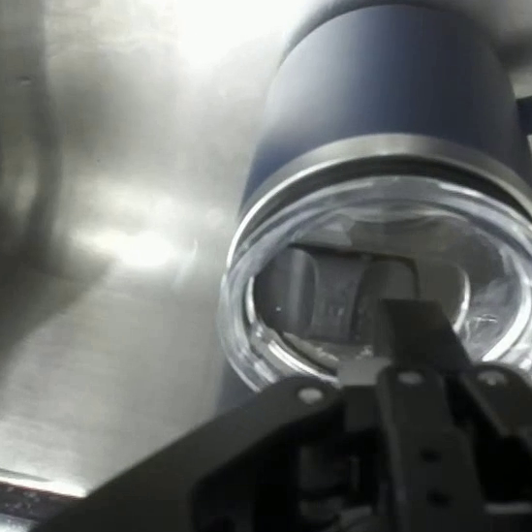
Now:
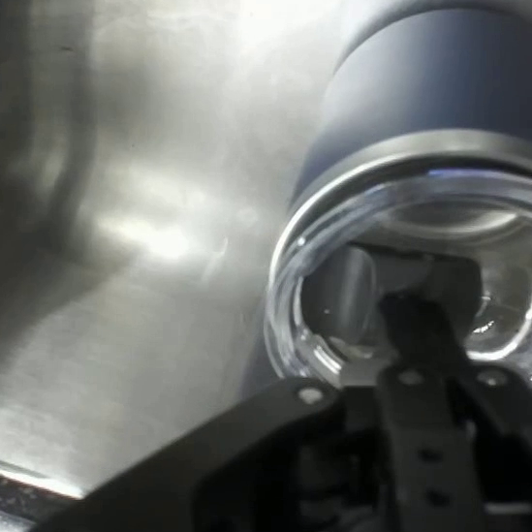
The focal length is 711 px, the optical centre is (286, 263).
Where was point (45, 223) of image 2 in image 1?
[24, 243]
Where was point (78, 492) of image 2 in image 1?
[80, 492]
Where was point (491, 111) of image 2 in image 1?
[417, 114]
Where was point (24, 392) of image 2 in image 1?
[20, 404]
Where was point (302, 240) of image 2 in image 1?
[247, 244]
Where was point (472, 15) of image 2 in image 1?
[398, 11]
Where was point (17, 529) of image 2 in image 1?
[23, 530]
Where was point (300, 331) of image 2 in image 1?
[255, 328]
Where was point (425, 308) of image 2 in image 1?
moved
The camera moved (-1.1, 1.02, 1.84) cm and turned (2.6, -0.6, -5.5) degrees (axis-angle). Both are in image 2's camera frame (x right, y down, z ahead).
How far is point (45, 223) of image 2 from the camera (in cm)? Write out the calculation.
In image 1: (24, 243)
Lens distortion: small
With the camera's turn undone = (24, 243) rotated by (-2.6, 0.6, 5.5) degrees = (34, 251)
Disparity in y = 251 - 223 = 28 px
Pixels from centre = 251 - 263 = -12 px
Depth = (focal length * move down - pixels from centre * move ahead) / disparity = (711 * 1.02 - (-12) * 1.84) / 28 = (725.22 - (-22.08)) / 28 = 747.3 / 28 = 26.7 cm
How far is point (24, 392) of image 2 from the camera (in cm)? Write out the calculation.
In image 1: (20, 404)
Lens distortion: small
With the camera's turn undone = (20, 404) rotated by (-2.6, 0.6, 5.5) degrees = (12, 411)
Disparity in y = 411 - 392 = 19 px
Pixels from centre = 411 - 263 = 148 px
Depth = (focal length * move down - pixels from centre * move ahead) / disparity = (711 * 1.02 - 148 * 1.84) / 19 = (725.22 - 272.32) / 19 = 452.9 / 19 = 23.8 cm
